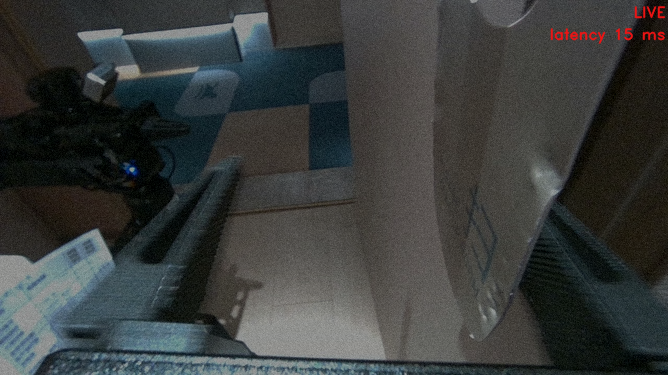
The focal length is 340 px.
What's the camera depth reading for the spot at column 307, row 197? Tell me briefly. 57.3 in or so.
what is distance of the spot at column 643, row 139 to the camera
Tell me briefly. Depth: 3.2 in.
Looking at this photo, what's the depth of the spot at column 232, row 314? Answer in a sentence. I'd say 43.1 in.
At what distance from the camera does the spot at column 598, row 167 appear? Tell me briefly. Somewhere near 3.7 in.
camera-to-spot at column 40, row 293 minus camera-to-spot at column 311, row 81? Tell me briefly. Close to -82.0 in.
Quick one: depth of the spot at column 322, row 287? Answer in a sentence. I'd say 44.1 in.
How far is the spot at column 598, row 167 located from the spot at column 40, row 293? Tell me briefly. approx 18.1 in
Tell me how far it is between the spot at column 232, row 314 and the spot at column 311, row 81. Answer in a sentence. That's roughly 70.2 in.
